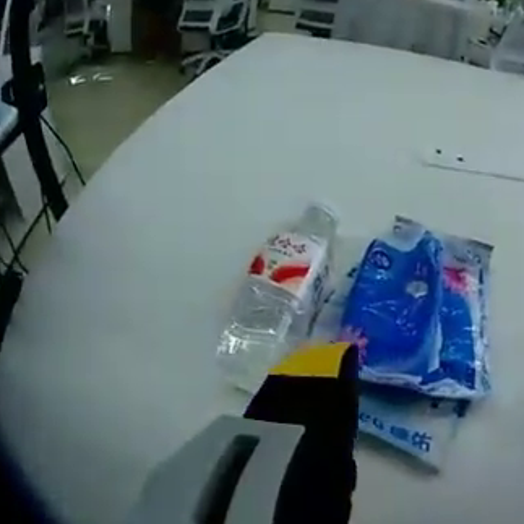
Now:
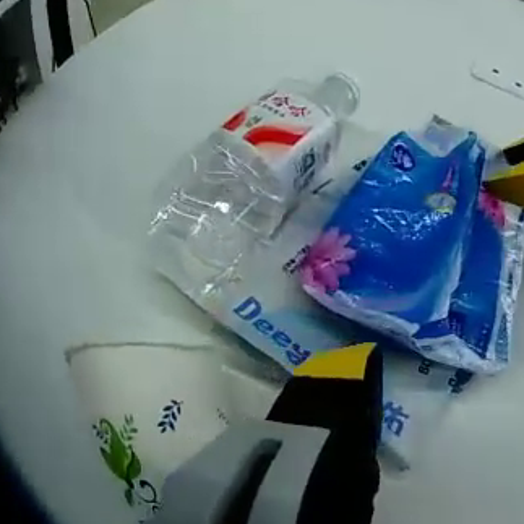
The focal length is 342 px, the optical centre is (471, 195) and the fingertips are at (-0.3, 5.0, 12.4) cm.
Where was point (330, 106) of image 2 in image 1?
[319, 236]
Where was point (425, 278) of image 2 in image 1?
[420, 344]
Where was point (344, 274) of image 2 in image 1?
[364, 355]
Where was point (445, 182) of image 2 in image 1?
[416, 272]
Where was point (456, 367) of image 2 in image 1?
[455, 398]
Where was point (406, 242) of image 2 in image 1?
[400, 323]
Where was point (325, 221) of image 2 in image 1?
[339, 321]
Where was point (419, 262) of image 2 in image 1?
[413, 334]
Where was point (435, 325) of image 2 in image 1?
[433, 374]
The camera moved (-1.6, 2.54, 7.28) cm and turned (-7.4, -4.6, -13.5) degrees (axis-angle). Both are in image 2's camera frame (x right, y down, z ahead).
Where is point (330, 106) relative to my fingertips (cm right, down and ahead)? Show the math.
In image 1: (319, 236)
Lens distortion: too large to triangulate
Depth by eye ≈ 18.7 cm
Right of the camera ≈ -8.5 cm
Down from the camera ≈ -5.3 cm
From the fingertips = (right, down, depth) − fingertips = (-8.5, -5.3, 18.7) − (-0.3, 5.0, 12.4) = (-8.2, -10.3, 6.3) cm
Would the fingertips close on that exact spot? no
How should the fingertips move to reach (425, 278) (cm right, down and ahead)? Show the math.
In image 1: (420, 344)
Lens distortion: too large to triangulate
Depth by eye ≈ 14.8 cm
Right of the camera = (x − centre x) × depth ÷ focal length = (425 − 471) × 14.8 ÷ 342 = -2.0 cm
Down from the camera = (y − centre y) × depth ÷ focal length = (278 − 195) × 14.8 ÷ 342 = 3.6 cm
From the fingertips = (right, down, depth) − fingertips = (-2.0, 3.6, 14.8) − (-0.3, 5.0, 12.4) = (-1.7, -1.4, 2.4) cm
Would the fingertips close on that exact spot? no
